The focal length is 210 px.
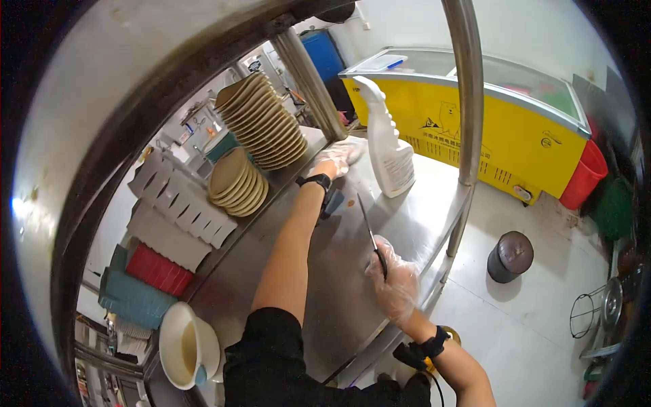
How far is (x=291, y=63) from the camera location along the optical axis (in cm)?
47.0

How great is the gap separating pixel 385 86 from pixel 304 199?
1.560m

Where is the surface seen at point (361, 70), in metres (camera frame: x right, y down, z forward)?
(0.241, -1.098, 1.356)

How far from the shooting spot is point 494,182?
1228 millimetres

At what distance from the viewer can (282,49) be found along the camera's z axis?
43.7cm

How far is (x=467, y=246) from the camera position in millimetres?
1200

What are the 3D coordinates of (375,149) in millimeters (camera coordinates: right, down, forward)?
(80, -109, 361)

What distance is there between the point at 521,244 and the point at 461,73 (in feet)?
3.879

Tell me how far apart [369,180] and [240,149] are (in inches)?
17.20

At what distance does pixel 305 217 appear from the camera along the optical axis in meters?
0.356

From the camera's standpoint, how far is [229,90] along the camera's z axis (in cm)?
53.8

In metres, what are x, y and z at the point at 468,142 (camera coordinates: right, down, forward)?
(0.259, -0.127, 0.316)

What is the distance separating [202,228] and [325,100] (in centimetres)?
53.0

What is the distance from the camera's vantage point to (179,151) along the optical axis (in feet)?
5.876

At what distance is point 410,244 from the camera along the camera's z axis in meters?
0.386

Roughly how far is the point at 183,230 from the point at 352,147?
0.568m

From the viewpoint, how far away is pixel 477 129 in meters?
0.286
